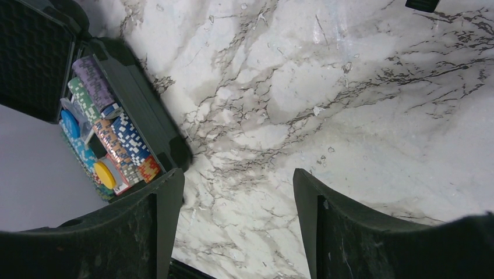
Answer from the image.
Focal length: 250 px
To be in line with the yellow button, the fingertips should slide 227 mm left.
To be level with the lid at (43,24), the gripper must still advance 217 mm.
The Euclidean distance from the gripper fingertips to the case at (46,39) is 337 mm.
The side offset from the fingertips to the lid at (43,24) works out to 238 mm left.
